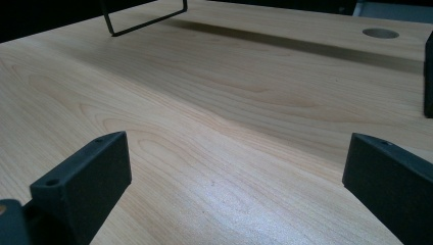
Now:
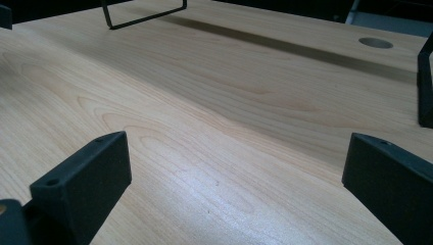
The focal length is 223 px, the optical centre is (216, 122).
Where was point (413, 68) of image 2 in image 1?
[419, 57]
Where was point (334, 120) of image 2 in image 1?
[334, 116]
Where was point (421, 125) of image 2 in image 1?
[426, 115]
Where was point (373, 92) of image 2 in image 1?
[376, 84]
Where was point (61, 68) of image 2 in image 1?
[65, 77]
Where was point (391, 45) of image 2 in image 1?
[397, 34]
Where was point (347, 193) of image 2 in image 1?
[346, 190]
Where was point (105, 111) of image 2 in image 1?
[106, 117]
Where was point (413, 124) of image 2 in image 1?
[417, 115]
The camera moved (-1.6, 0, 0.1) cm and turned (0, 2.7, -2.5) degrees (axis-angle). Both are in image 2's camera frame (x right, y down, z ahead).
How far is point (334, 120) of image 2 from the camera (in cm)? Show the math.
Same point in image 1: (334, 116)
Lens distortion: small
Corrected for the turn = (334, 116) rotated by (0, -2.7, 2.5) degrees = (321, 121)
Parallax in x = 321 − 334 = -13 px
Pixels from centre = 321 − 216 = 105 px
Depth = (focal length × move right − pixels from centre × move ahead) ÷ parallax = (223 × (-1.6) − 105 × 0.1) ÷ (-13) = (-356.8 − 10.5) ÷ (-13) = -367.3 ÷ (-13) = 28.3 cm
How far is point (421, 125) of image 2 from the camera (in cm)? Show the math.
Same point in image 1: (426, 115)
Lens distortion: small
Corrected for the turn = (426, 115) rotated by (0, -2.7, 2.5) degrees = (407, 124)
Parallax in x = 407 − 421 = -14 px
Pixels from centre = 407 − 216 = 191 px
Depth = (focal length × move right − pixels from centre × move ahead) ÷ parallax = (223 × (-1.6) − 191 × 0.1) ÷ (-14) = (-356.8 − 19.1) ÷ (-14) = -375.9 ÷ (-14) = 26.8 cm
